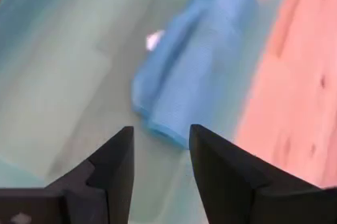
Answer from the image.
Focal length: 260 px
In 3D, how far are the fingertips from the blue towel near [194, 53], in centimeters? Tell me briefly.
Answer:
That's about 12 centimetres.
